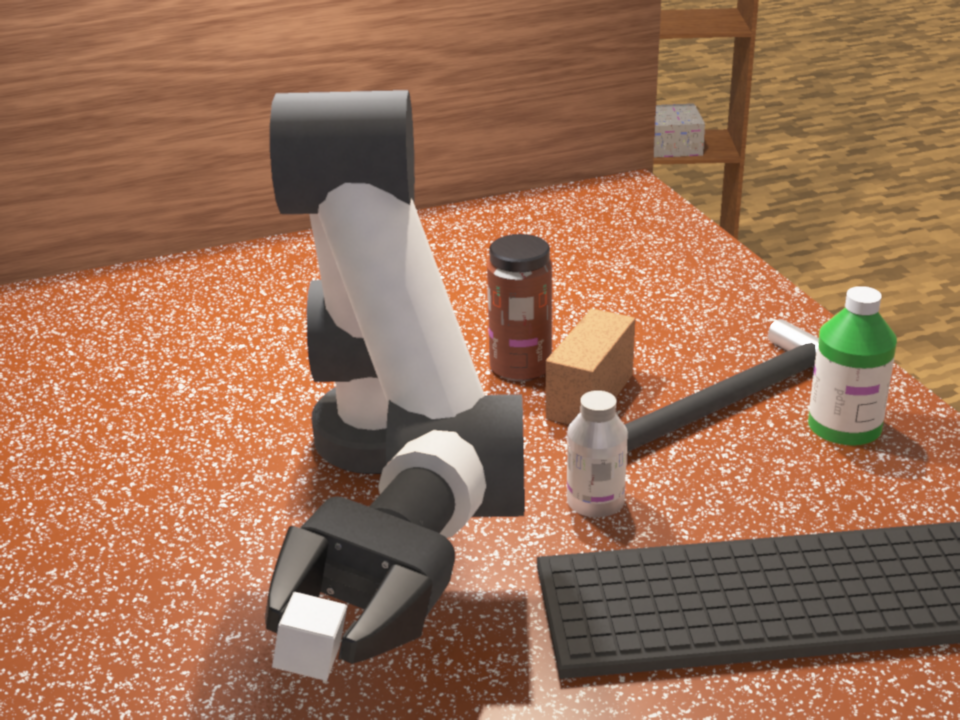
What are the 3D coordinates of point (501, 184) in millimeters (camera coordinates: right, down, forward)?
(29, -236, 1715)

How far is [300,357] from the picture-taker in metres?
1.371

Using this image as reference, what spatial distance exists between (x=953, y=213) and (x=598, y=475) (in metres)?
3.081

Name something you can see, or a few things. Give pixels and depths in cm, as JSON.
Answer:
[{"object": "bottle", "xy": [596, 457], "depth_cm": 109.1}, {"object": "box", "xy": [589, 363], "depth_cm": 121.5}]

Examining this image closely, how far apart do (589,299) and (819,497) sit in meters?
0.418

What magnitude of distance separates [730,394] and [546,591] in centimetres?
33.7

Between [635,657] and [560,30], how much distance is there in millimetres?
938

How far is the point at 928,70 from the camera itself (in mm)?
4931

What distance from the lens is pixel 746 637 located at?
968 millimetres

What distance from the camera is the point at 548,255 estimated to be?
1261mm

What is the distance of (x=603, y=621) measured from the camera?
987 mm

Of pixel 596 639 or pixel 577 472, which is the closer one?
pixel 596 639

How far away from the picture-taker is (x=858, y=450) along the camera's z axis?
120.0 cm

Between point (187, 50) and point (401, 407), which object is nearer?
point (401, 407)

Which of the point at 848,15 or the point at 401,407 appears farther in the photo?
the point at 848,15

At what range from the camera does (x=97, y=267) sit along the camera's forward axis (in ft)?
5.138

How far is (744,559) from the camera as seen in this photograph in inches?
41.15

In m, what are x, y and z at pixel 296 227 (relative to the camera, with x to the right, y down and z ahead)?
(-0.236, -0.170, 1.636)
